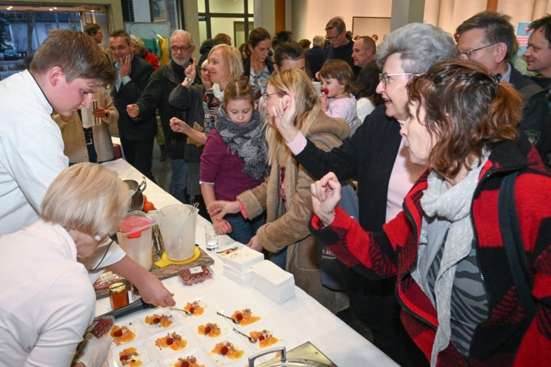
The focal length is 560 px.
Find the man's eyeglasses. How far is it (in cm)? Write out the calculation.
Pixel: (472, 51)
Edges: (459, 57), (496, 43)
Span in pixels = √((496 - 459)² + (57 - 43)²) = 40 px
Real span ≈ 16.2 cm
Distance from the camera = focal length × real span / span in pixels = 560 × 16.2 / 40 = 226.8 cm
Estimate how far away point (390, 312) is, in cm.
195.2
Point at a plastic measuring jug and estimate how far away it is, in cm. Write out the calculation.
Pixel: (137, 237)
Edges: (132, 211), (146, 269)
Span in pixels = √((146 - 132)² + (269 - 211)²) = 60 px
Real span ≈ 19.2 cm
Distance from the camera = focal length × real span / span in pixels = 560 × 19.2 / 60 = 179.2 cm
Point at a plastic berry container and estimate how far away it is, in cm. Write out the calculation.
Pixel: (195, 274)
Edges: (179, 278), (212, 271)
Span in pixels = √((212 - 179)² + (278 - 271)²) = 34 px
Real span ≈ 10.6 cm
Distance from the camera = focal length × real span / span in pixels = 560 × 10.6 / 34 = 174.6 cm
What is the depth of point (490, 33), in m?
2.298
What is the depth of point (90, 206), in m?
1.313
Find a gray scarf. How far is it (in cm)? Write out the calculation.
Pixel: (453, 245)
Edges: (431, 364), (484, 151)
Span in pixels = √((484 - 431)² + (364 - 151)²) = 219 px
Real span ≈ 51.6 cm
Distance from the camera = focal length × real span / span in pixels = 560 × 51.6 / 219 = 131.9 cm
